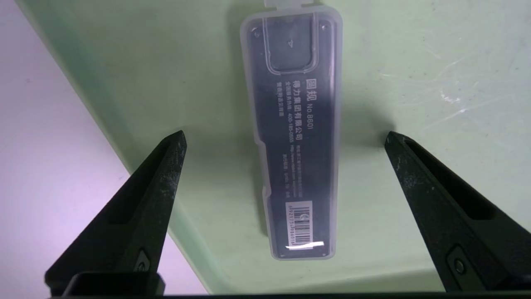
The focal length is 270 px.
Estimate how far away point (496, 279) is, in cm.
6.3
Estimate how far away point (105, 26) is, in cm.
10.9
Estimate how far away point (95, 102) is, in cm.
12.3
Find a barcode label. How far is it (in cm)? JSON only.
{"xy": [299, 217], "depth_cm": 13.5}
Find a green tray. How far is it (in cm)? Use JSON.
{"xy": [146, 54], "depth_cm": 11.4}
